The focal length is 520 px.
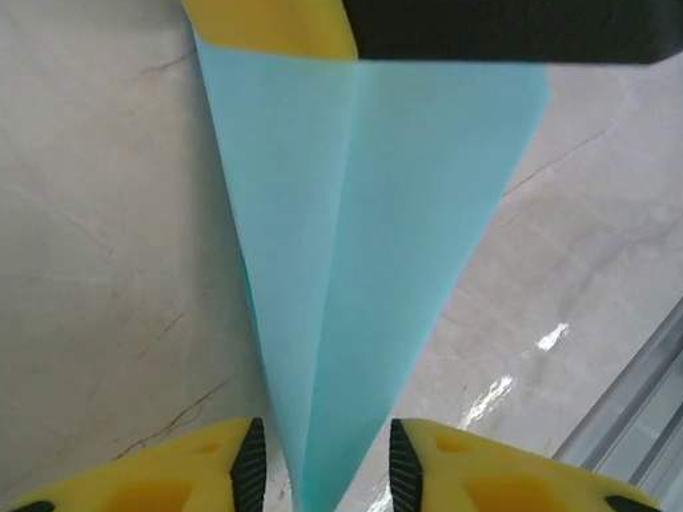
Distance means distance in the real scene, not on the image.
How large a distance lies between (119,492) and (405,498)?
4.4 cm

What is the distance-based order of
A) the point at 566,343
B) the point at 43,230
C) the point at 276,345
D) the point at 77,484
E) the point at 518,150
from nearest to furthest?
the point at 77,484
the point at 43,230
the point at 276,345
the point at 518,150
the point at 566,343

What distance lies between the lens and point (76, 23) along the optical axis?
8.8cm

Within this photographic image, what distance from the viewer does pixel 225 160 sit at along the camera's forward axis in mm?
104

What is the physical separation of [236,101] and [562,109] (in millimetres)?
122

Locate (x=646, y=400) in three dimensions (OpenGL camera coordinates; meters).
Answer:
(0.130, -0.062, -0.227)

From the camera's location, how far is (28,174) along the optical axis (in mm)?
85

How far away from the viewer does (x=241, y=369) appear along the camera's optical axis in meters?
0.111

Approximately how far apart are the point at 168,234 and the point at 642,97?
0.654ft

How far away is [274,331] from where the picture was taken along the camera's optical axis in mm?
112

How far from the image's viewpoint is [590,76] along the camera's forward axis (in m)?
0.187

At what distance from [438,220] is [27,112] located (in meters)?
0.096

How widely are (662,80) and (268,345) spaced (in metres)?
0.208

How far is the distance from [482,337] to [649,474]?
0.441ft

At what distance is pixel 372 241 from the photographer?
124 millimetres

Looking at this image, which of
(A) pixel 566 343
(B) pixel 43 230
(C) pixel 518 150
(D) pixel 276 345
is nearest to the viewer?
(B) pixel 43 230

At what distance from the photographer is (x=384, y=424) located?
0.448 ft

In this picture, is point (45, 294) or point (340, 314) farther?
point (340, 314)

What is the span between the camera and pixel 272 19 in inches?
2.65

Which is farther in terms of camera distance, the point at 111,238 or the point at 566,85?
the point at 566,85

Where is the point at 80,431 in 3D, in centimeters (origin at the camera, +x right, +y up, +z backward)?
(-4.7, -3.2, -9.2)

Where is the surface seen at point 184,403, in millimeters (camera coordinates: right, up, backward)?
(-31, -29, -103)

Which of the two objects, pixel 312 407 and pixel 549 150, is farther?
pixel 549 150
